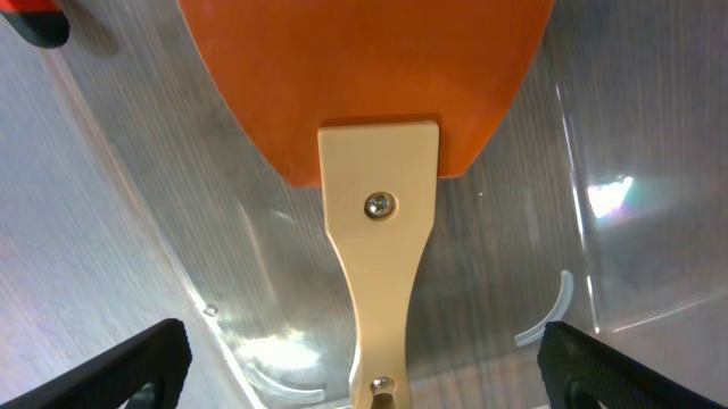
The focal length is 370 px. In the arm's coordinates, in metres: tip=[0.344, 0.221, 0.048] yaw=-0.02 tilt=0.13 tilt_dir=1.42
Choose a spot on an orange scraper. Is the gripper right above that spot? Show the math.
Orange scraper: at (367, 84)
Where the gripper would land: (359, 285)
Gap right in the picture ≈ 0.003 m
Gap up in the picture ≈ 0.063 m
Picture right, in the arm's axes = (cos(yaw), sin(yaw)) = (cos(-0.02), sin(-0.02)) = (1.000, -0.020)
Picture up, in the arm's axes = (-sin(yaw), cos(yaw)) = (0.020, 1.000)
Move = gap right × picture right + gap up × picture up = 0.003 × (1.000, -0.020) + 0.063 × (0.020, 1.000) = (0.004, 0.063) m
Goal = tip + move = (0.344, 0.221) + (0.004, 0.063) = (0.348, 0.284) m
Length of the move = √(0.004² + 0.063²) = 0.063 m
Lined up (within 0.02 m)? 0.063 ≥ 0.02, so no
